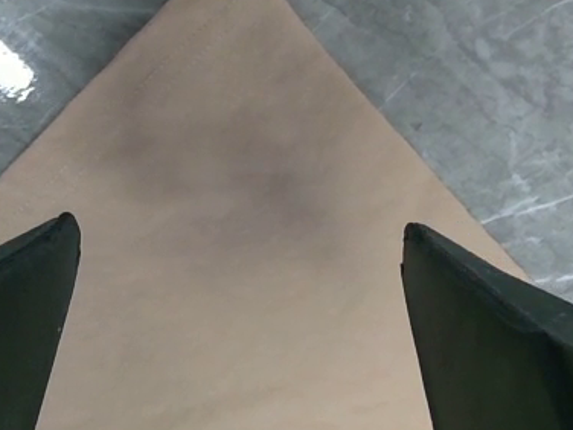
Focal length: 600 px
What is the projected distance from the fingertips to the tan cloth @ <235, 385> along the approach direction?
0.015 m
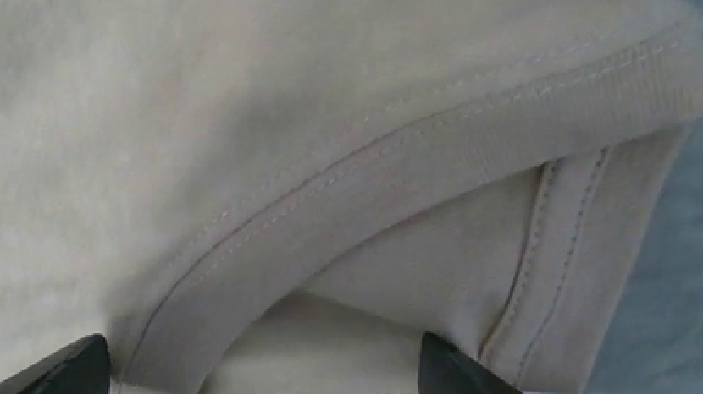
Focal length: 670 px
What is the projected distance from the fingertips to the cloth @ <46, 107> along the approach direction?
0.038 m
